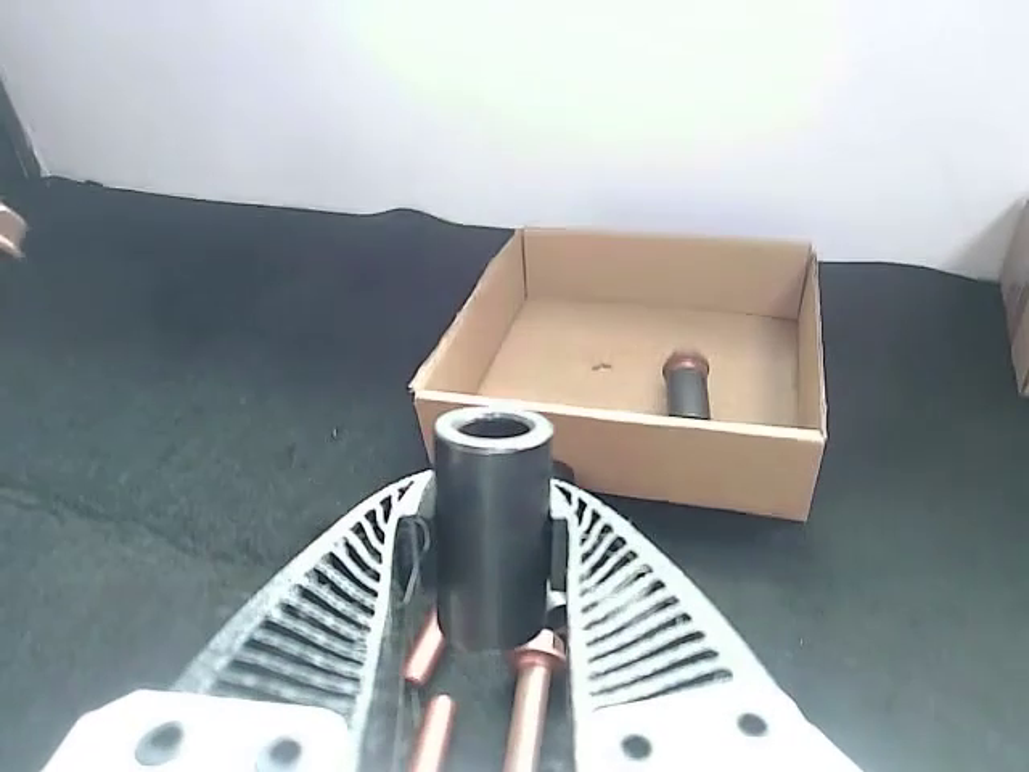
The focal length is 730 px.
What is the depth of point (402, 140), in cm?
50.2
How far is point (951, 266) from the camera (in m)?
0.411
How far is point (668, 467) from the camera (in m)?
0.274
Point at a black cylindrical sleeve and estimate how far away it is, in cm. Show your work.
Location: (491, 525)
Opposite edges: (490, 650), (494, 408)
Span in the image = sqrt((494 - 490)**2 + (650 - 408)**2) = 242 px
Actual span ~ 3.9 cm
Depth = focal length * actual span / span in the image = 730 * 3.9 / 242 = 11.8 cm
